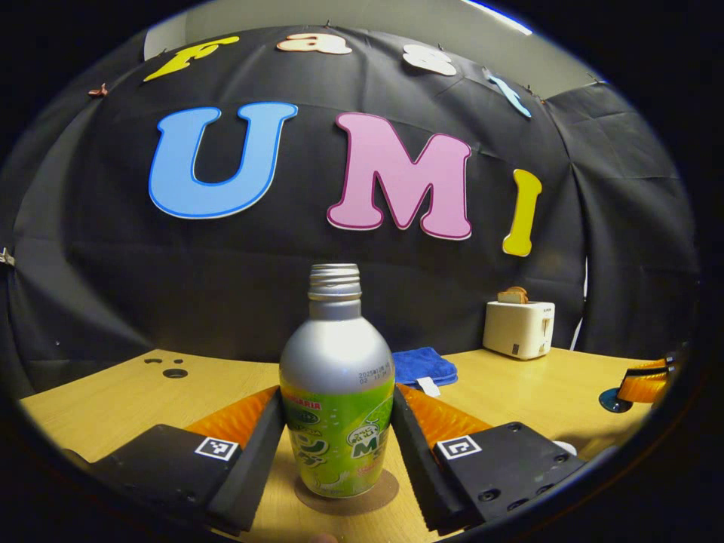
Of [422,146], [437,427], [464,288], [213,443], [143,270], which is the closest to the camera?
[213,443]

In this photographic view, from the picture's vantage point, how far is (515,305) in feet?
1.853

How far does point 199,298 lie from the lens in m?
0.403

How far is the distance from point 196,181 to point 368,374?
474 mm

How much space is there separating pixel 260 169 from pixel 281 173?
0.042 metres

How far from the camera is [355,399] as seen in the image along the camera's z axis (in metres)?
0.094

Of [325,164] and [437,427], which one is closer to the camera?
[437,427]

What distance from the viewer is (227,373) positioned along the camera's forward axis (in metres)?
0.396

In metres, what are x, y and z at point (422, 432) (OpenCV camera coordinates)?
(0.029, 0.079, 0.081)

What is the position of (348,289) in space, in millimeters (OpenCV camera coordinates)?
(-6, 9, 113)

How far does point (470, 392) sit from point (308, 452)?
390 millimetres

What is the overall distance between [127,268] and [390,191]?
0.596m

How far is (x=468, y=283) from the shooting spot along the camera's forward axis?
1.938 ft

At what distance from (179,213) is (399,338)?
573 mm

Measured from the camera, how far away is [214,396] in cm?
29.8

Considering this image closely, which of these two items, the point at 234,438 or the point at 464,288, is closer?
the point at 234,438

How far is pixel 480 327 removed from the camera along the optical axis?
64.1 cm

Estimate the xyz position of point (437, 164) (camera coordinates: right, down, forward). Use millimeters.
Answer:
(182, -281, 491)

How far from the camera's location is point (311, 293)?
0.114m

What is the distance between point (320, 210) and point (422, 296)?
0.317 metres

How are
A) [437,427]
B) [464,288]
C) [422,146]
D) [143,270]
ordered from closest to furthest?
[437,427] → [143,270] → [422,146] → [464,288]

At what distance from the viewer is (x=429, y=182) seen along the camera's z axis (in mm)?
491

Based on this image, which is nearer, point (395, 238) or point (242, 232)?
point (242, 232)
